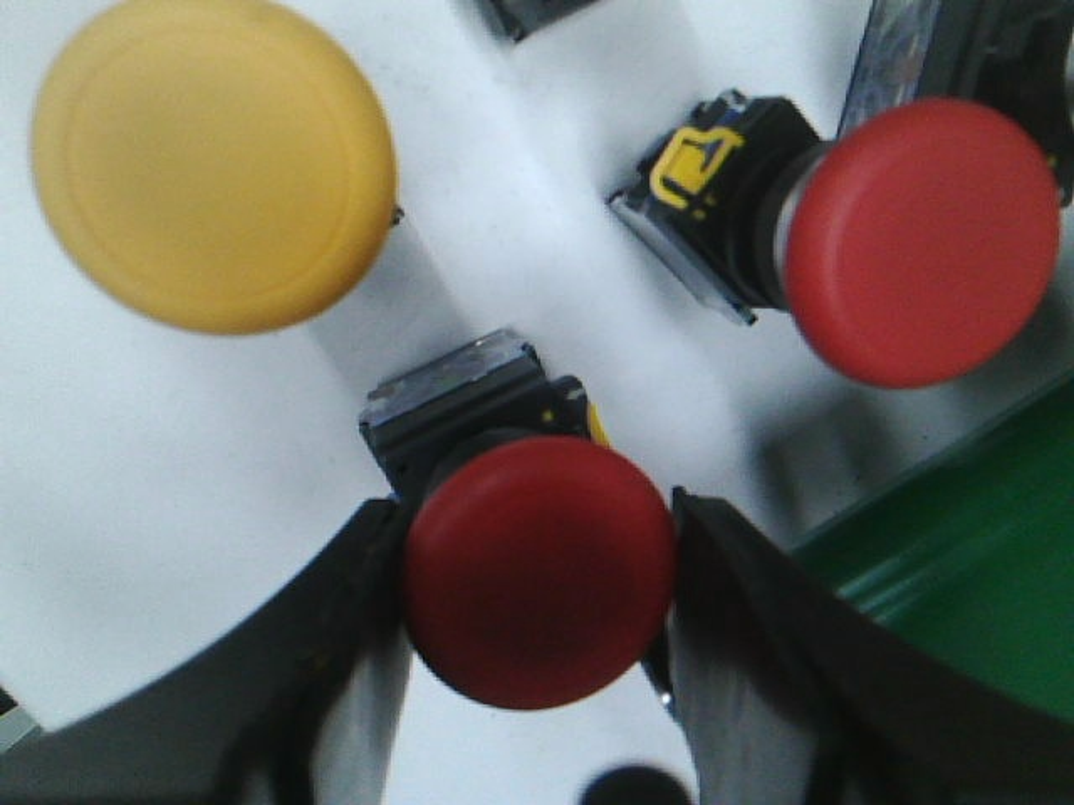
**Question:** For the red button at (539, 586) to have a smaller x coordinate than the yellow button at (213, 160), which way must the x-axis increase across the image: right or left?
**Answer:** left

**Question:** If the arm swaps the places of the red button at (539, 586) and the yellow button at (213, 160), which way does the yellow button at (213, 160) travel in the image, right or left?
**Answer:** right

